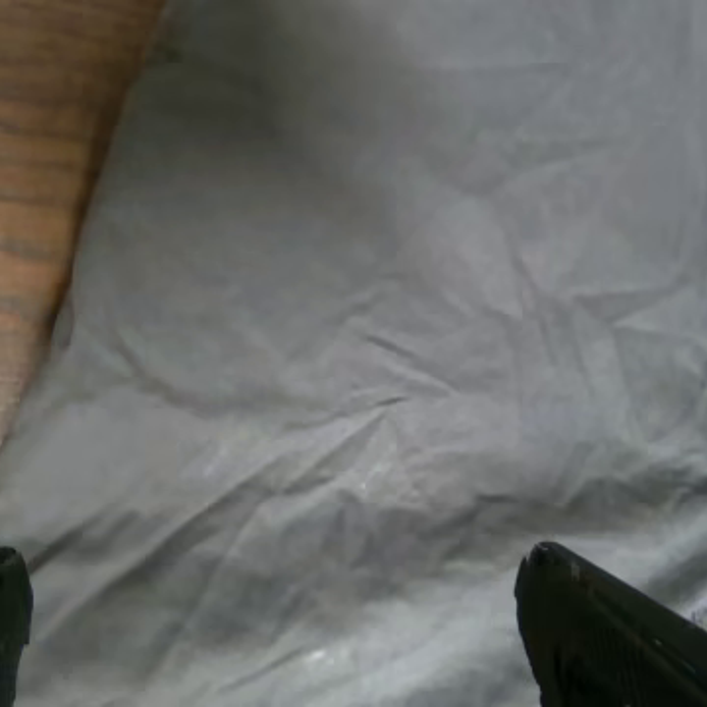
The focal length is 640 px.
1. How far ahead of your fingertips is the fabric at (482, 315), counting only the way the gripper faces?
15.4 cm
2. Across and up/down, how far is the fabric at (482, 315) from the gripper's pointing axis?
7.9 cm right / 2.1 cm down
